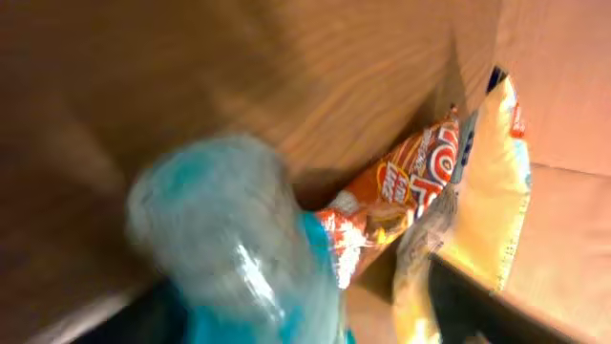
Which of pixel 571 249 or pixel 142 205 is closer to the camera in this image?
pixel 142 205

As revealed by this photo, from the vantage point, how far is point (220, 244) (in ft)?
0.252

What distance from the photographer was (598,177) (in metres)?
0.357

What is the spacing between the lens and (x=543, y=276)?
0.432 meters

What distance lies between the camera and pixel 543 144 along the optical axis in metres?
0.377

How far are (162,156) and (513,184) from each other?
0.759 feet

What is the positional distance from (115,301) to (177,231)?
0.115ft

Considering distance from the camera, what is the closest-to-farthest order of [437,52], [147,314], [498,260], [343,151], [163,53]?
[147,314]
[163,53]
[343,151]
[498,260]
[437,52]

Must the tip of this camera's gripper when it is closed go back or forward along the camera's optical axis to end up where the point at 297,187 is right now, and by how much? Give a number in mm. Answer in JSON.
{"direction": "forward", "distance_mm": 52}

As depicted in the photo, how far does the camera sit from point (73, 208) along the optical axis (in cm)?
7.8

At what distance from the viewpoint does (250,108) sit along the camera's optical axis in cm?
11.6

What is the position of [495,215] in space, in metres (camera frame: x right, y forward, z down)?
(0.138, 0.220, 0.032)

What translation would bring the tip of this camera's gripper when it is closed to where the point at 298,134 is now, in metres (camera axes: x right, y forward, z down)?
(-0.002, 0.045, -0.051)

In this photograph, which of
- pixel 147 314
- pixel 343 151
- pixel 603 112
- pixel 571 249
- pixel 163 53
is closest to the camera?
pixel 147 314

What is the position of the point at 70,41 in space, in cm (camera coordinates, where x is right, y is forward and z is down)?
(-5.4, 7.1, -3.0)

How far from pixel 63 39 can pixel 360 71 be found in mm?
132

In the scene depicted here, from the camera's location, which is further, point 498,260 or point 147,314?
point 498,260

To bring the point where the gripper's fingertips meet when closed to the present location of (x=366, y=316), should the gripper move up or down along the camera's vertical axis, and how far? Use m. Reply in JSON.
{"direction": "down", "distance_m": 0.084}

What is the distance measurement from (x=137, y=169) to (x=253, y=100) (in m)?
0.047

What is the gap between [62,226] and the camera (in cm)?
7.7

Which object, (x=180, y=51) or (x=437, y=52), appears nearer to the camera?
(x=180, y=51)

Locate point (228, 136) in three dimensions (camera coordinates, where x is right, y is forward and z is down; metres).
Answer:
(-0.026, 0.110, -0.012)

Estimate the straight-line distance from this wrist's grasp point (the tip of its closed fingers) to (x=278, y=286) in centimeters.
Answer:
1.5

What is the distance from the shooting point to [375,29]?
0.170 metres

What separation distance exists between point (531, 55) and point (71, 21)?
0.427 meters

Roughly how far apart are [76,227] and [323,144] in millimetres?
106

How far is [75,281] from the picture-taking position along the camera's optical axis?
0.082 m
